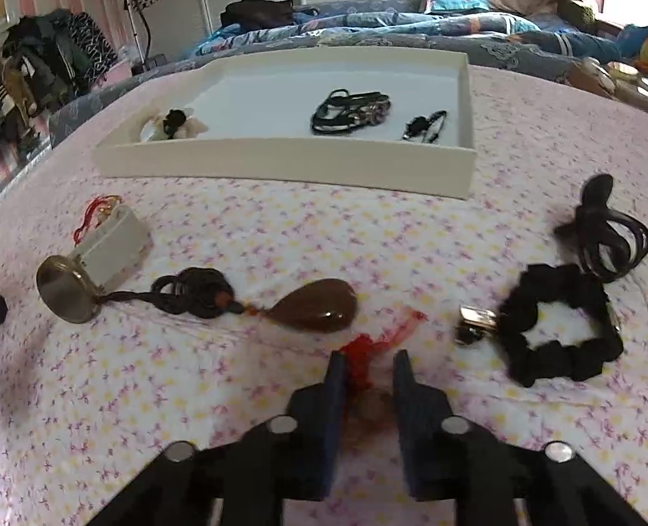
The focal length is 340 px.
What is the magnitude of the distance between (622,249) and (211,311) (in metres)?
0.195

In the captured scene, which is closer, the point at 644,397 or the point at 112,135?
the point at 644,397

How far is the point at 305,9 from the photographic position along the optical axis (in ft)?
6.454

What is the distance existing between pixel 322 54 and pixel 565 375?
40.8cm

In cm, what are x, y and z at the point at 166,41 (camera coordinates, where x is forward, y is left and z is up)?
(263.7, 165.8, 219.5)

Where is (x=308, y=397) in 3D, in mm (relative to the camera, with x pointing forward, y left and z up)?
(90, 5, -37)

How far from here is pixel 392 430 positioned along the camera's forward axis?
0.111m

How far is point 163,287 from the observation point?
166 mm

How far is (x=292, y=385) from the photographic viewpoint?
128 millimetres

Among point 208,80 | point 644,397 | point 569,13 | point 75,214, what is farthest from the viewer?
point 569,13

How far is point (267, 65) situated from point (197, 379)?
15.77 inches

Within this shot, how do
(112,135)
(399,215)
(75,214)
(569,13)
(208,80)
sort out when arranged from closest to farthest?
(399,215) → (75,214) → (112,135) → (208,80) → (569,13)

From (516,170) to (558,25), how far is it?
1988 mm

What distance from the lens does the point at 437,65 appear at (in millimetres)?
326

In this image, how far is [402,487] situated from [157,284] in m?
0.147

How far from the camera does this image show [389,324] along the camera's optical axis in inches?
5.53

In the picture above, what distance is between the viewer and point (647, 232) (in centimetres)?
11.7

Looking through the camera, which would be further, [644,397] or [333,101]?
[333,101]

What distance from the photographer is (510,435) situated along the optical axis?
0.100m

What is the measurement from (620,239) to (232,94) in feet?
1.329

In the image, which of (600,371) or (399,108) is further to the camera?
(399,108)

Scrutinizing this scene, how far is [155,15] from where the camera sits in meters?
2.429

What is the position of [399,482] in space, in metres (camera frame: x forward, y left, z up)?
(0.097, -0.023, -0.075)
